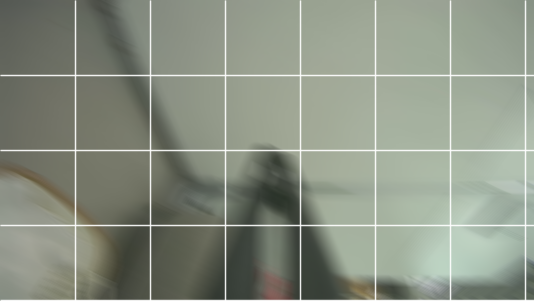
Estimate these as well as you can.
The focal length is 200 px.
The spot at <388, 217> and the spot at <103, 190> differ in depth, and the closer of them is the spot at <103, 190>.
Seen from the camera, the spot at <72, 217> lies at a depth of 339 mm.
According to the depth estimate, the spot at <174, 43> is 550 mm from the camera.
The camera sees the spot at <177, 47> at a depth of 556 mm.
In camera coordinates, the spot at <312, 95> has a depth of 626 mm.
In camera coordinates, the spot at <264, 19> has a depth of 509 mm.
